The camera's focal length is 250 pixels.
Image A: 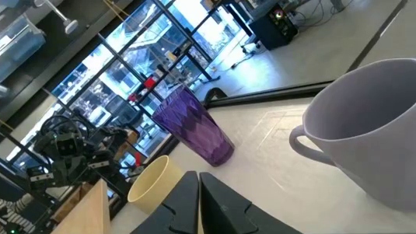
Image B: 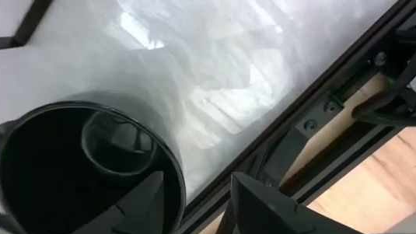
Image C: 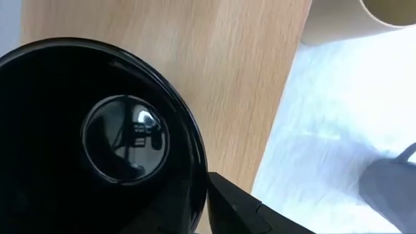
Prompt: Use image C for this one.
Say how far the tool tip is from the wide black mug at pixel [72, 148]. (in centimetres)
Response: 10.6 centimetres

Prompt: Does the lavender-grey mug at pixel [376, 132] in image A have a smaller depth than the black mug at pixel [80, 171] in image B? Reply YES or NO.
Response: YES

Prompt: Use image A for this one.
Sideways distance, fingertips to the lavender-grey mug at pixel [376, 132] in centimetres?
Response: Right 11.3 centimetres

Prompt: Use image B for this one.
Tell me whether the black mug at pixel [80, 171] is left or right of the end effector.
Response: Left

